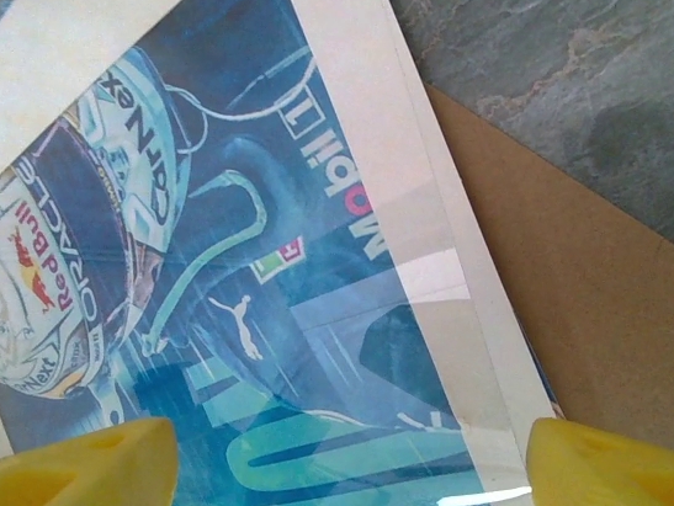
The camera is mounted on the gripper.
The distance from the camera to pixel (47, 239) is 211 mm.
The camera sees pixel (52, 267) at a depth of 213 mm.
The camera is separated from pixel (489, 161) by 115 mm.
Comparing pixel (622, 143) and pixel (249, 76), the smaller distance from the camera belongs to pixel (622, 143).
